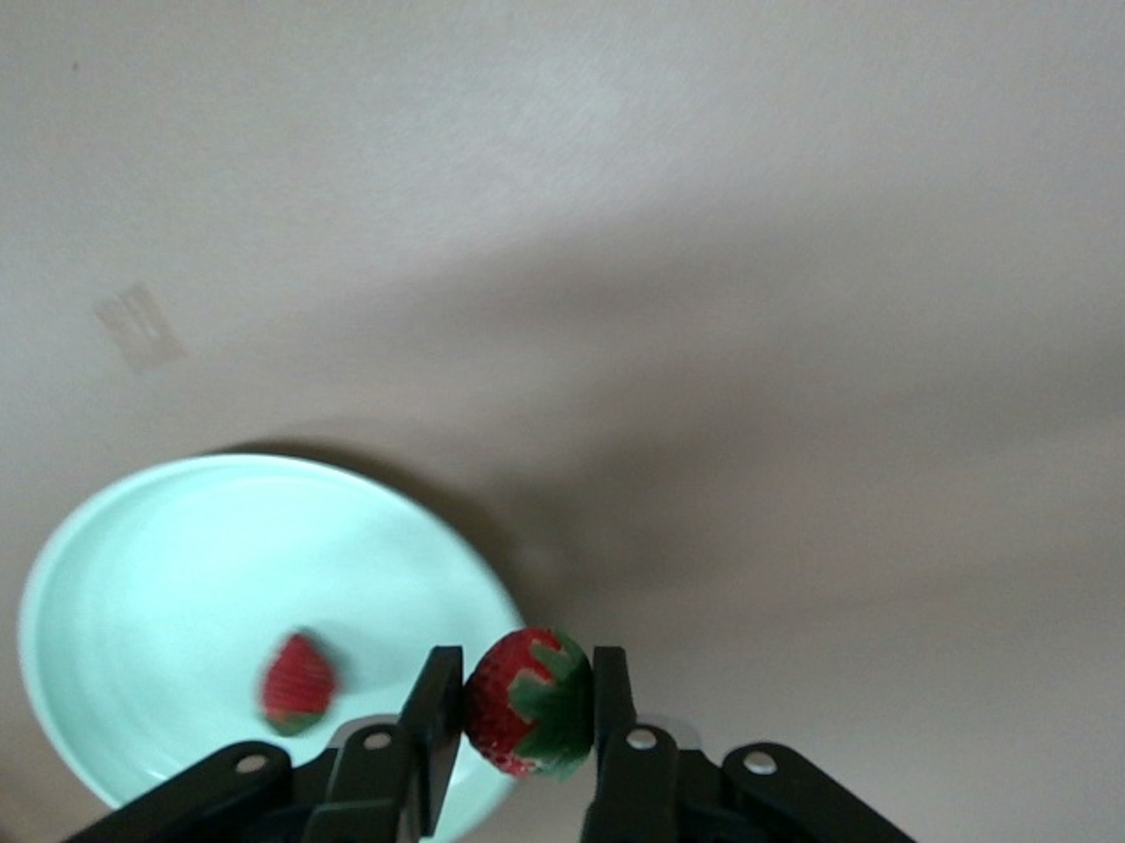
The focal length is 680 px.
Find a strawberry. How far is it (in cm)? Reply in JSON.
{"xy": [524, 703], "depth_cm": 14.3}
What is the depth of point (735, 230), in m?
0.23
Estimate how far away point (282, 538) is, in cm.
26.7
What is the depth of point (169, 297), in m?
0.24
